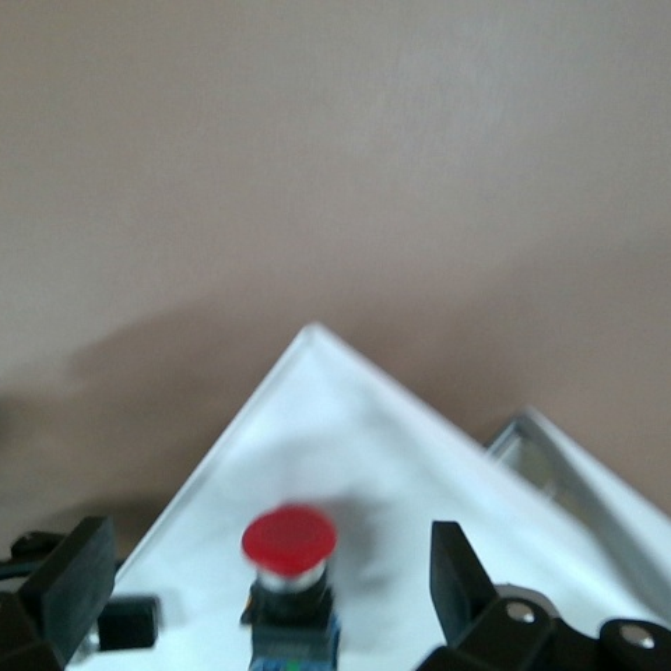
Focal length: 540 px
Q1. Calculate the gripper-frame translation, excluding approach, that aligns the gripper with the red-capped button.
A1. right 2 mm, then down 27 mm

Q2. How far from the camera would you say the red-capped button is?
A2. 217 mm

